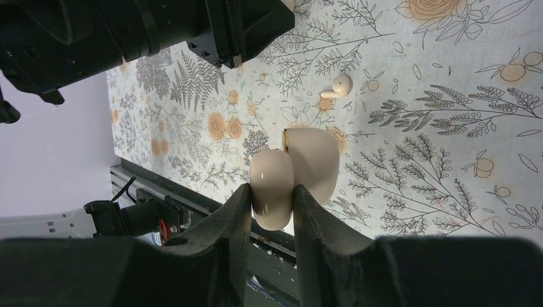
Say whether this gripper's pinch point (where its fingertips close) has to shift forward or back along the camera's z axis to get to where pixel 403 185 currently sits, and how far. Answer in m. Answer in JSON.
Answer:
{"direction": "forward", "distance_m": 0.076}

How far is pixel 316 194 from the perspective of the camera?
6.01 inches

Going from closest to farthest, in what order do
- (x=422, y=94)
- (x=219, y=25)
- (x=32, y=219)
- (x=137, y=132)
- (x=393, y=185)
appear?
1. (x=219, y=25)
2. (x=422, y=94)
3. (x=393, y=185)
4. (x=32, y=219)
5. (x=137, y=132)

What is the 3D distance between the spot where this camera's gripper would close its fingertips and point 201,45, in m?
0.13

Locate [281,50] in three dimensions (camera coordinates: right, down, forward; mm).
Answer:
(8, -112, 291)

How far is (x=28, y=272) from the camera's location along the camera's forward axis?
31 mm

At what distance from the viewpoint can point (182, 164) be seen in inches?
18.73

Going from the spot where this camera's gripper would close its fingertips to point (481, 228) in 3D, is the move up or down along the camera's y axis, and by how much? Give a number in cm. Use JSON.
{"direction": "down", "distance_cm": 3.2}

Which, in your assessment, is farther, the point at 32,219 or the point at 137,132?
the point at 137,132

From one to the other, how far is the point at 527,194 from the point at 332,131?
146 millimetres

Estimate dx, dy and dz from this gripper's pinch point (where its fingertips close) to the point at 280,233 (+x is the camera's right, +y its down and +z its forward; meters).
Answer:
(0.008, 0.075, 0.188)

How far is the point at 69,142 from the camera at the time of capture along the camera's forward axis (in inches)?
27.19

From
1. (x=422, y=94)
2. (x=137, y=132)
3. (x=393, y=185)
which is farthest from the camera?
(x=137, y=132)

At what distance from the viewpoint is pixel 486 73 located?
17.8 cm

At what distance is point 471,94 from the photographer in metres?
0.18

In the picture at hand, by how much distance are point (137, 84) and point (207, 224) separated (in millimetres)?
556

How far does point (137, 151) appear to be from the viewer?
615 mm

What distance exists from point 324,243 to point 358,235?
14 millimetres

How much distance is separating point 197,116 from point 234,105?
0.303ft

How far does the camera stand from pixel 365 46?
22.9cm

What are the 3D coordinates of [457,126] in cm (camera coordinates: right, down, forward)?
(12.9, -2.1, 19.3)

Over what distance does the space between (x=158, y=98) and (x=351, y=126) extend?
0.39m

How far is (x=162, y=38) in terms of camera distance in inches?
6.87

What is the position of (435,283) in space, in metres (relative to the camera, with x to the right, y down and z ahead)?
(0.018, 0.014, 0.030)

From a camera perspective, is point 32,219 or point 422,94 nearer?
point 422,94

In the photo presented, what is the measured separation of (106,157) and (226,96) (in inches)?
22.38

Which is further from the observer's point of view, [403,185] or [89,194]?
[89,194]
